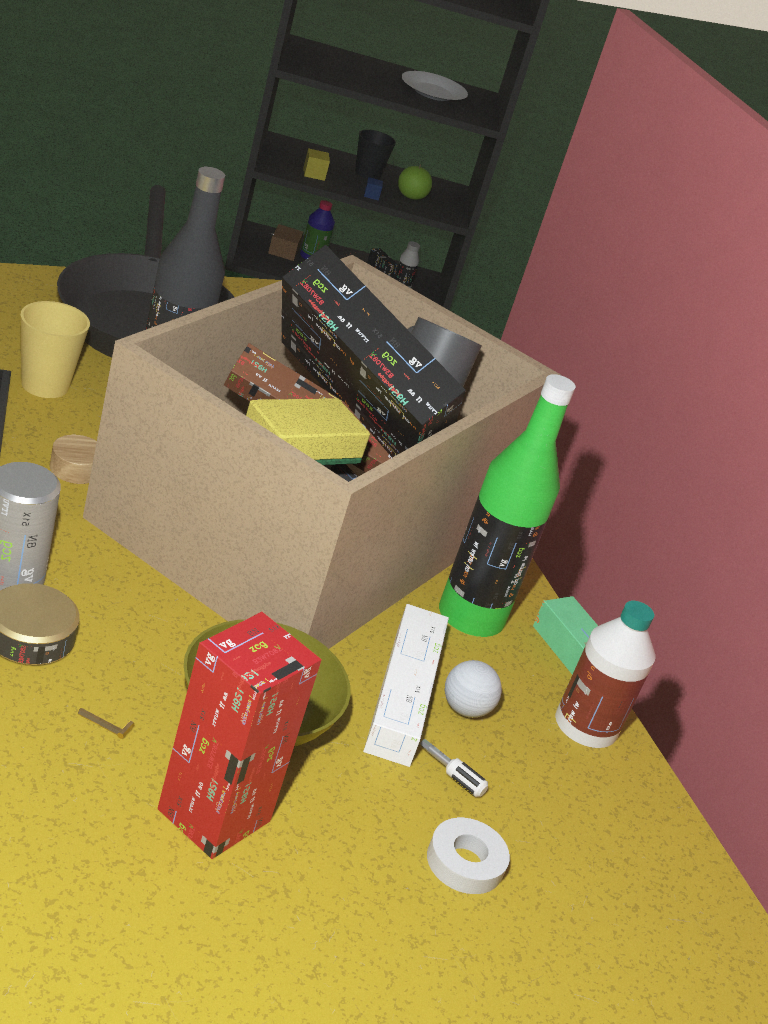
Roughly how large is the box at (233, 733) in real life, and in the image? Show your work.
True span ~ 20.9 cm
Endpoints: (198, 846), (270, 619)
Span in pixels = sqrt((270 - 198)**2 + (846 - 619)**2) = 238 px
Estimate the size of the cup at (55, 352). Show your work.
True span ~ 11.2 cm
Endpoints: (55, 302), (55, 397)
Span in pixels = 397 - 302 = 95 px
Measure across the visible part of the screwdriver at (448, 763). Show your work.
True span ~ 7.9 cm
Endpoints: (421, 741), (484, 792)
Span in pixels = sqrt((484 - 421)**2 + (792 - 741)**2) = 81 px
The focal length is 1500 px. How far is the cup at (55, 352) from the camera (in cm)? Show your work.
Depth = focal length * true span / span in pixels = 1500 * 11.2 / 95 = 176.8 cm
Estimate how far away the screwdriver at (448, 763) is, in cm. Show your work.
Depth = focal length * true span / span in pixels = 1500 * 7.9 / 81 = 146.3 cm
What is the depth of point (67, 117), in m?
4.093
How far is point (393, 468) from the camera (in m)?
1.417
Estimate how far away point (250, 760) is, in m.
1.211
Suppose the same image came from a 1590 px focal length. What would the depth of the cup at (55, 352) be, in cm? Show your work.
Depth = focal length * true span / span in pixels = 1590 * 11.2 / 95 = 187.5 cm
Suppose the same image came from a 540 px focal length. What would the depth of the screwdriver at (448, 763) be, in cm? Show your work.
Depth = focal length * true span / span in pixels = 540 * 7.9 / 81 = 52.7 cm
